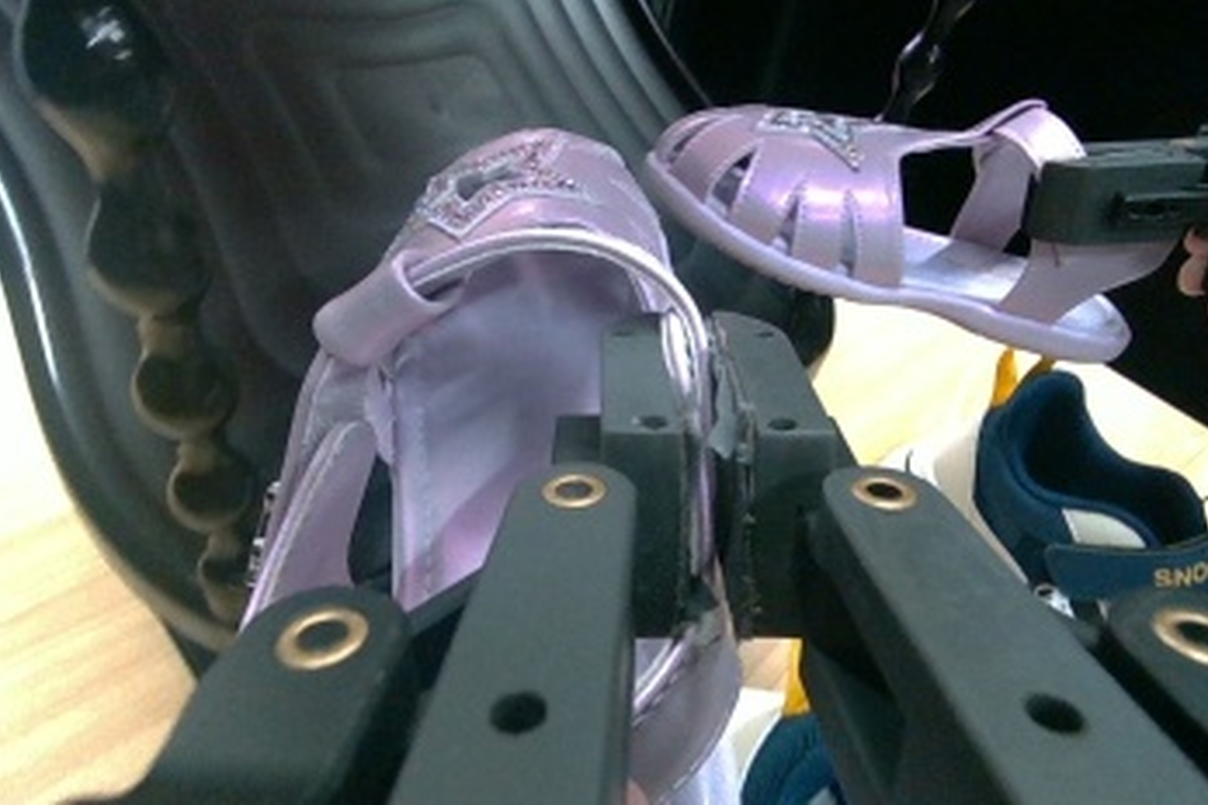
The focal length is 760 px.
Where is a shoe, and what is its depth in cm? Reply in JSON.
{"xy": [1102, 525], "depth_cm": 28.7}
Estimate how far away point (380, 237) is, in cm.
24.0
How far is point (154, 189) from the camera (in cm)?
10.7
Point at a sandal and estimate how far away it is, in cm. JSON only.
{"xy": [775, 178], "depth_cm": 21.5}
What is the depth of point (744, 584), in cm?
8.8
